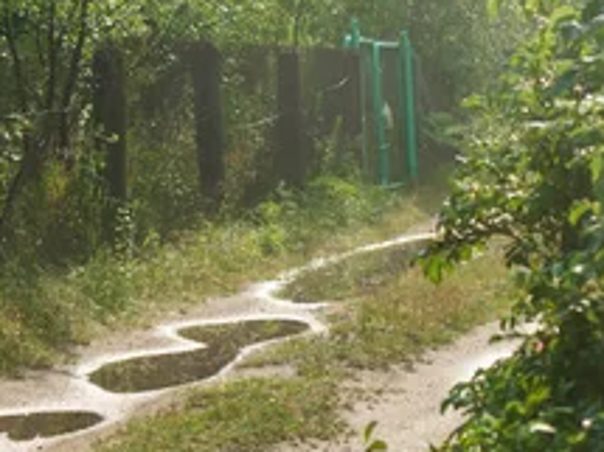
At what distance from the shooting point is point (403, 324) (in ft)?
37.6

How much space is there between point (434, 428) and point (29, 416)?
2.13 metres

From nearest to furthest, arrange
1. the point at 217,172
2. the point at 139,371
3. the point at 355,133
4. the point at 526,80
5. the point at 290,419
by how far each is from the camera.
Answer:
the point at 526,80
the point at 290,419
the point at 139,371
the point at 217,172
the point at 355,133

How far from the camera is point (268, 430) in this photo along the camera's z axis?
8.66 meters

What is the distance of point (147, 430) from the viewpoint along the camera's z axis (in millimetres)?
8649

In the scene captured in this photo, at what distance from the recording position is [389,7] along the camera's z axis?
26.5 m

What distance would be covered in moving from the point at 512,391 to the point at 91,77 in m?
11.9

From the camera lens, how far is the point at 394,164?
78.2 feet

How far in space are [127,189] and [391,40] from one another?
1098 centimetres

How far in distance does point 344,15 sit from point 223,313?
13475 mm

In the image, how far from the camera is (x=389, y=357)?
35.2 ft

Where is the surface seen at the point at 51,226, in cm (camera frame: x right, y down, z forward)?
(-189, 0, 1455)

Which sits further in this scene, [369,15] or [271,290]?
[369,15]

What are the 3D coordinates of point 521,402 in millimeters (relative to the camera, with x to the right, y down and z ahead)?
(498, 402, 4345)

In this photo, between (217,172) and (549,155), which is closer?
(549,155)

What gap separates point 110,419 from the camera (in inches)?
382

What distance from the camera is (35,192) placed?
14.7m

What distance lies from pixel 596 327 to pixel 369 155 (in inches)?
742

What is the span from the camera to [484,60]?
88.8ft

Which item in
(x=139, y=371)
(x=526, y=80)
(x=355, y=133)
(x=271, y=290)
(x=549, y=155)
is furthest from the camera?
(x=355, y=133)

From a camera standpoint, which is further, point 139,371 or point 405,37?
point 405,37

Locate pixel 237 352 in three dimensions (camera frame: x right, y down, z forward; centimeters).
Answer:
(-39, 76, 1153)

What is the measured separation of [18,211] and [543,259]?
9.99m
